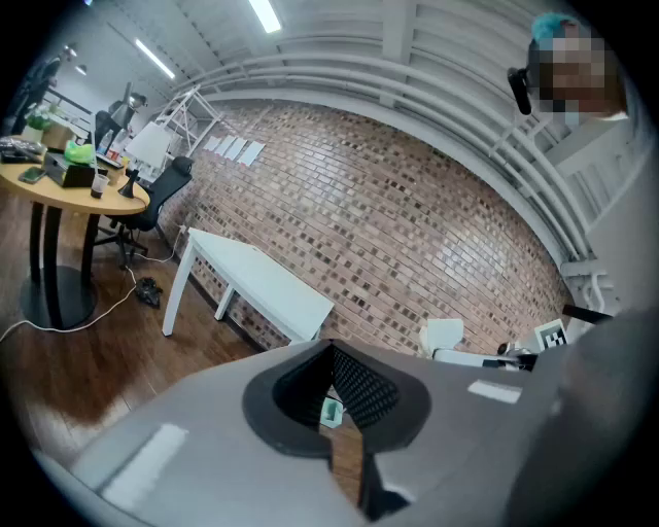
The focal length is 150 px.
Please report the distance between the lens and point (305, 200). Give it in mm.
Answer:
approx. 1197 mm
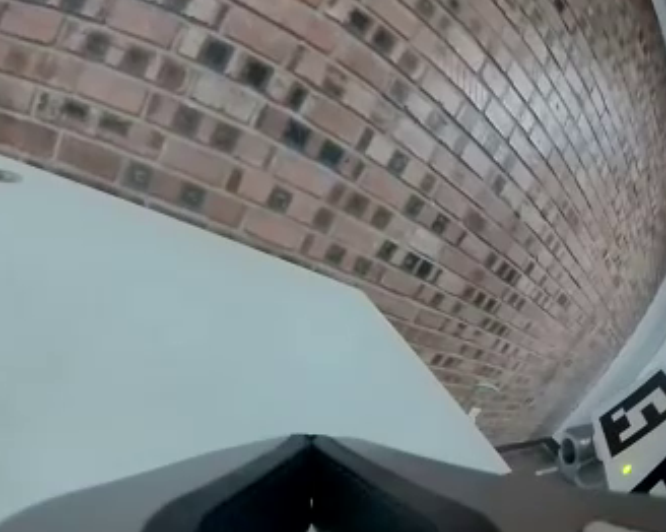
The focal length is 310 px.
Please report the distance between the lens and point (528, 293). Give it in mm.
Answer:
approx. 1048 mm
